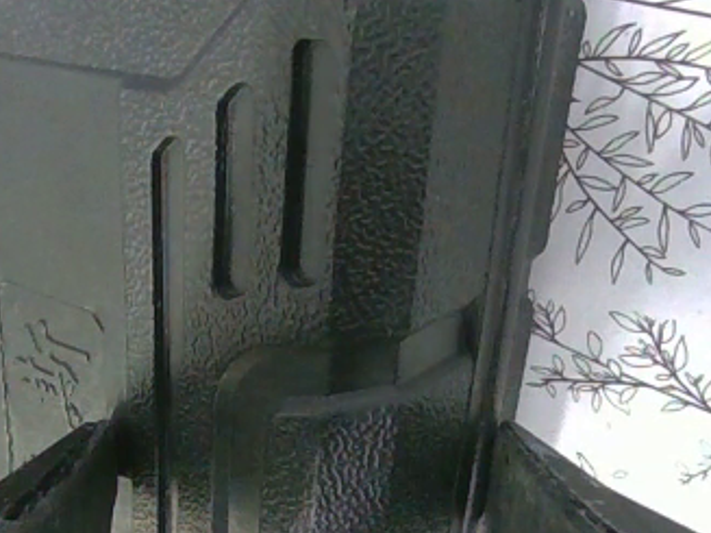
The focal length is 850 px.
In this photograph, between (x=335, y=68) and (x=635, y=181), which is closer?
(x=335, y=68)

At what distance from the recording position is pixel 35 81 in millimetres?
130

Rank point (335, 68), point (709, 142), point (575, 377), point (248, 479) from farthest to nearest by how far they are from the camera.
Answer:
point (575, 377) → point (709, 142) → point (248, 479) → point (335, 68)

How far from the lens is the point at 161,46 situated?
115 millimetres

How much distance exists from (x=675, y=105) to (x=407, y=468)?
75mm

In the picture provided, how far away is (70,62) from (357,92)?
4.9 centimetres

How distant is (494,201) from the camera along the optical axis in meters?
0.116

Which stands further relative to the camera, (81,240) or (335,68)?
(81,240)

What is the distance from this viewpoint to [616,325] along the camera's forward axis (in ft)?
0.518

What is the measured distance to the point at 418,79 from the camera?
0.100 meters

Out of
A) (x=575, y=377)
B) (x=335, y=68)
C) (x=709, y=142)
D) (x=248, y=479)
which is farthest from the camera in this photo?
(x=575, y=377)

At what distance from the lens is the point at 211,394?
4.85 inches

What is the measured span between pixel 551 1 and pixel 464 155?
22 millimetres

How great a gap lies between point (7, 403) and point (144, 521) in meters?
0.038

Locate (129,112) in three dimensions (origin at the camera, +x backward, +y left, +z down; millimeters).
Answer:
(-120, 32, -22)

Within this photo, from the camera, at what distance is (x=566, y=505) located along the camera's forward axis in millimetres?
102

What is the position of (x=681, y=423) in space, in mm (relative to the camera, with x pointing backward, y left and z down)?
(-155, -59, 29)

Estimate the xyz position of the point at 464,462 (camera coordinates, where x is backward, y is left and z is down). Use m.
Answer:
(-0.131, -0.017, 0.030)

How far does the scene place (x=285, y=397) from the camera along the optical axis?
0.116m

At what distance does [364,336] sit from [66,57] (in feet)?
0.199

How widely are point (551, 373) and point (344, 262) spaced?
0.243 ft

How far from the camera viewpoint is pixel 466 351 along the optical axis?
0.411ft

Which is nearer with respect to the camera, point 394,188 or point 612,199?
point 394,188
